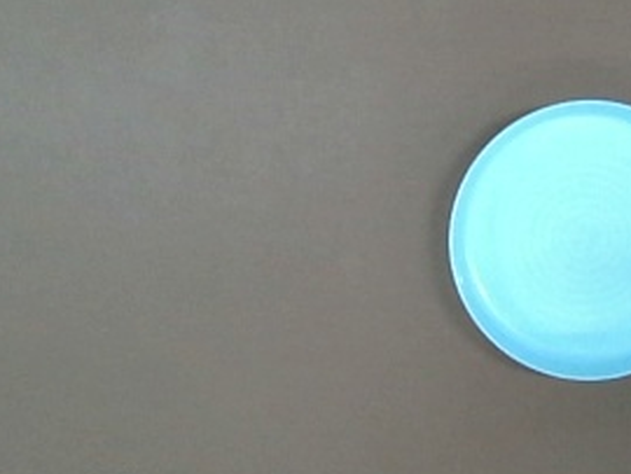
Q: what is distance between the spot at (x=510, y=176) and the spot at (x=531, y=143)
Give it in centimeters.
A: ~2.6 cm.
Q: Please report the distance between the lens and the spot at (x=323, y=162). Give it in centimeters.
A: ~62.2 cm.
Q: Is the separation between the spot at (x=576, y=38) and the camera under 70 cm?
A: Yes.
